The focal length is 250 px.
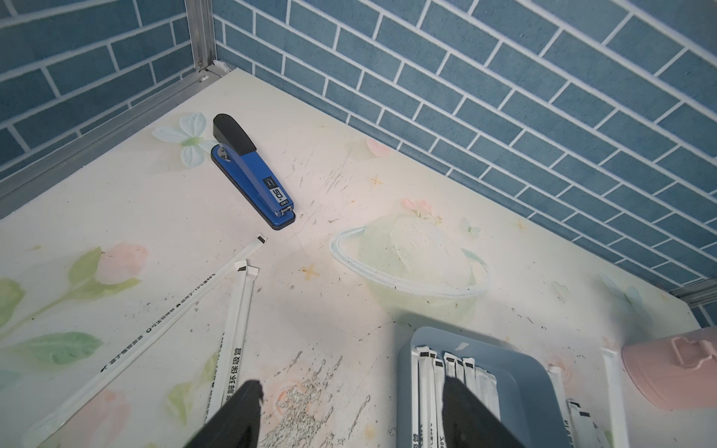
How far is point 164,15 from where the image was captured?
1.349 ft

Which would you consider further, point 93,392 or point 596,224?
point 596,224

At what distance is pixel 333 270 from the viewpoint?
32.6 cm

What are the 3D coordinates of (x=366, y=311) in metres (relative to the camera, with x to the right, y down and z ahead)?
(0.020, 0.084, 0.312)

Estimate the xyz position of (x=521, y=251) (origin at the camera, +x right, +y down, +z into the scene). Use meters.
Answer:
(0.328, 0.021, 0.482)

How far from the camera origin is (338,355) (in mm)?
275

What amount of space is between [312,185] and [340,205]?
54 mm

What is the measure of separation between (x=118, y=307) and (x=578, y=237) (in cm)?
82.7

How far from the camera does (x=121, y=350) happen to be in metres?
0.218

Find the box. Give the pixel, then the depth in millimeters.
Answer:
[523,388], 314 millimeters

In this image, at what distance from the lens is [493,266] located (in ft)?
1.424

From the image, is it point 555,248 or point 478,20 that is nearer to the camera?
point 478,20

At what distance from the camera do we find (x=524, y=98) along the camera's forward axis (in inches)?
16.92

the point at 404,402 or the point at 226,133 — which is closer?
the point at 404,402

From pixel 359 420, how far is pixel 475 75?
50.7cm

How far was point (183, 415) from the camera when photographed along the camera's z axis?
210 mm

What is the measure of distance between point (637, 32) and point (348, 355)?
21.77 inches

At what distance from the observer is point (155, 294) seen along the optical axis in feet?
0.817

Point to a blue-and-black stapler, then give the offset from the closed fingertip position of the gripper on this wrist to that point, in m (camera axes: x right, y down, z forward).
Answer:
[251, 175], offset (-0.124, -0.125, 0.219)
